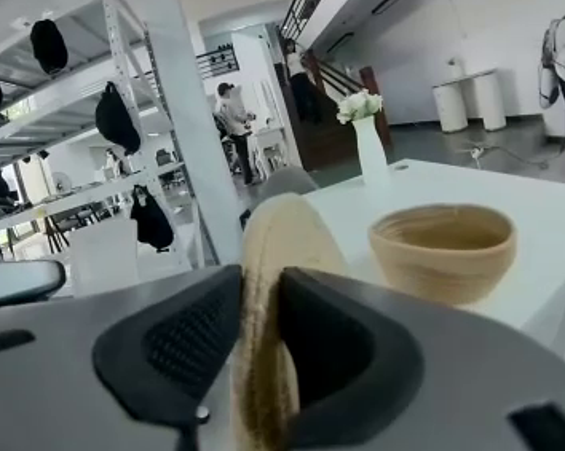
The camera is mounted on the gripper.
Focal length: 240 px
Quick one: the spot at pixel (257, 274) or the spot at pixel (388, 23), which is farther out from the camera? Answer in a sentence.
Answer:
Checking the spot at pixel (388, 23) against the spot at pixel (257, 274), the farther from the camera turns out to be the spot at pixel (388, 23).
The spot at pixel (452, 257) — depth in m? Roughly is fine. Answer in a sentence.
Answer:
Measured from the camera, the spot at pixel (452, 257) is 0.3 metres away.
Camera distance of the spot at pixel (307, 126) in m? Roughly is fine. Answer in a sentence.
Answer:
The distance from the camera to the spot at pixel (307, 126) comes out to 3.5 metres.
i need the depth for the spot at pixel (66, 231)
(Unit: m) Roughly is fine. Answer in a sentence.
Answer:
The spot at pixel (66, 231) is at a depth of 2.2 metres.
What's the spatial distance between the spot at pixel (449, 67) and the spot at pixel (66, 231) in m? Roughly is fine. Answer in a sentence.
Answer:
distance from the spot at pixel (449, 67) to the spot at pixel (66, 231) is roughly 5.4 metres
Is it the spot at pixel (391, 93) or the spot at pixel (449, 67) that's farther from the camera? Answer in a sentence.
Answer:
Out of the spot at pixel (391, 93) and the spot at pixel (449, 67), the one further from the camera is the spot at pixel (391, 93).
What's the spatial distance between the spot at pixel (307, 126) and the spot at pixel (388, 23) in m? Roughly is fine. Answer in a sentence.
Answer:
A string stretched from the spot at pixel (307, 126) to the spot at pixel (388, 23) would measure 2.5 metres.
